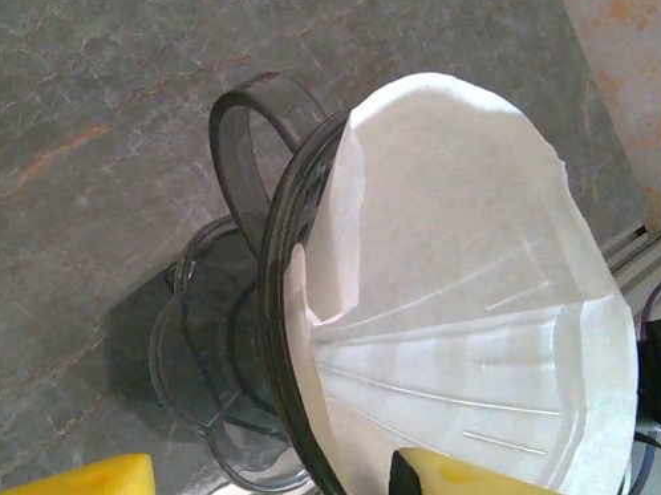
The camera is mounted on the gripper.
**If a tool sweeps the dripper near (279,309) rightward in the camera image, does the dripper near (279,309) get closer to the filter near (471,309)?**
Yes.

**With pixel x growing to the right, is the x of the dripper near (279,309) minus the x of the filter near (471,309) positive or negative?**
Negative.

**First claim: the dripper near (279,309) is nearer the camera than the filter near (471,309). Second claim: the filter near (471,309) is nearer the camera than the dripper near (279,309). Which is true, the first claim or the second claim?**
The first claim.

